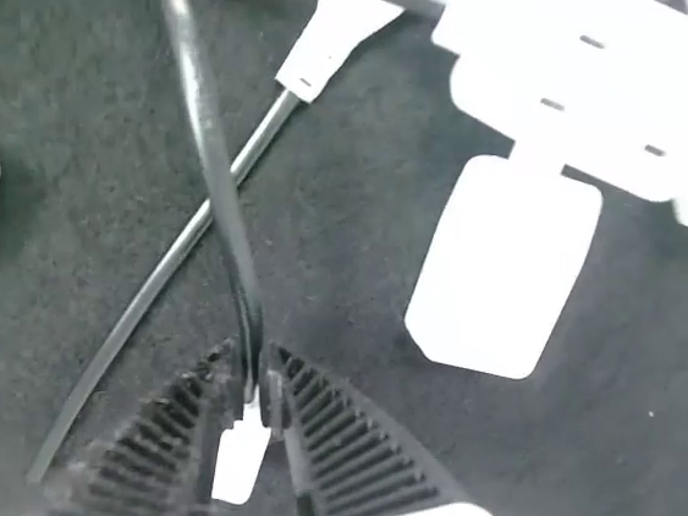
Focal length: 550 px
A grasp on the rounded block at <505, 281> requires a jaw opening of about 1.6 inches.
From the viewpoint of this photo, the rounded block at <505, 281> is 5.7 inches away.
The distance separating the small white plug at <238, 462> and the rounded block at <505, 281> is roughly 3.7 inches.
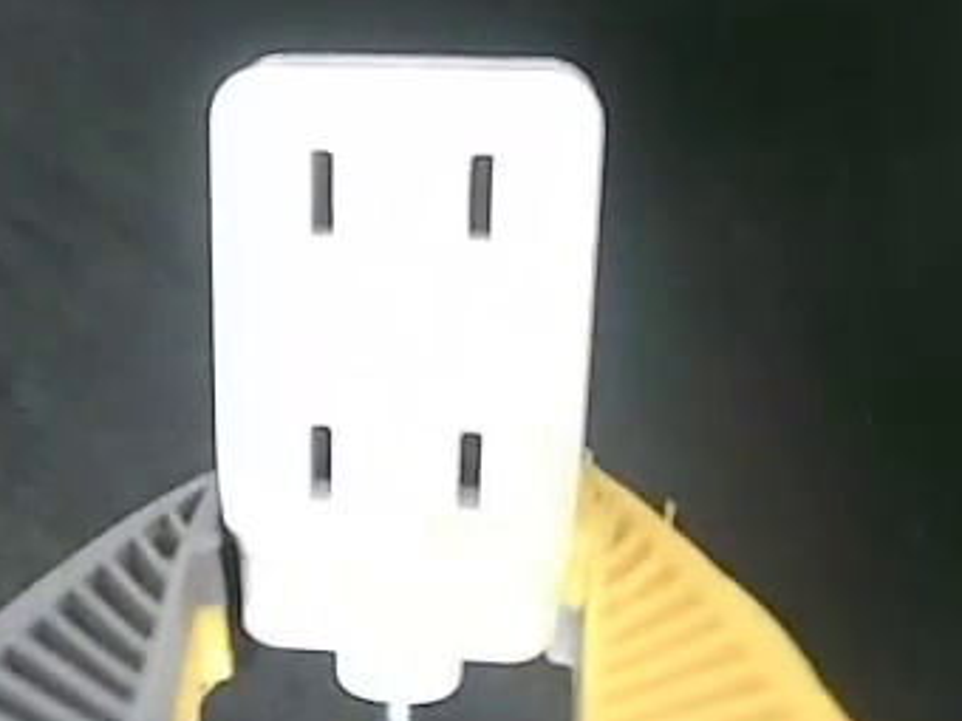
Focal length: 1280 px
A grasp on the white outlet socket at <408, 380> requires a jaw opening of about 1.3 inches.
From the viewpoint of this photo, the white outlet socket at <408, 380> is 4.4 inches away.
